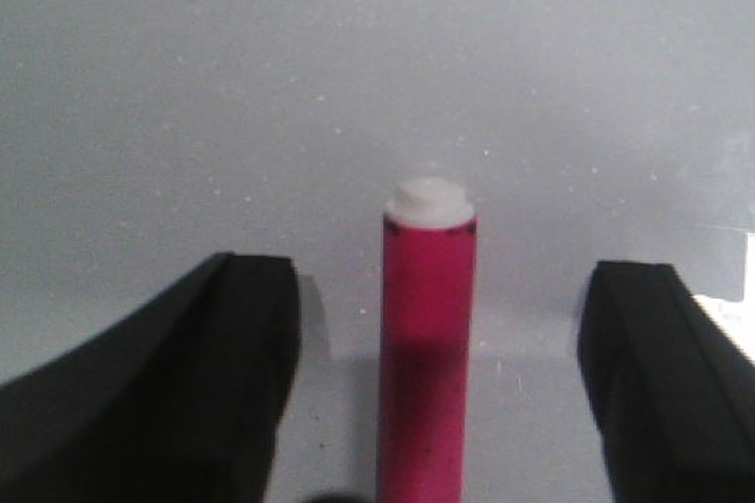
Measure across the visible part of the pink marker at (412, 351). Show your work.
Physical span ≈ 1.5 cm
Opposite edges: (381, 351), (467, 353)
Apparent span = √((467 − 381)² + (353 − 351)²) = 86 px
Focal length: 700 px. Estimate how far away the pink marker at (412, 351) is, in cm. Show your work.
Depth = focal length × physical span ÷ apparent span = 700 × 1.5 ÷ 86 = 12.2 cm
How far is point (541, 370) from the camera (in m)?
0.131
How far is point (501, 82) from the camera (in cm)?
12.3
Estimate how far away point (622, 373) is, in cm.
9.4
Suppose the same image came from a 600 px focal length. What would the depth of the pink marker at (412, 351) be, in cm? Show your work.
Depth = focal length × physical span ÷ apparent span = 600 × 1.5 ÷ 86 = 10.5 cm
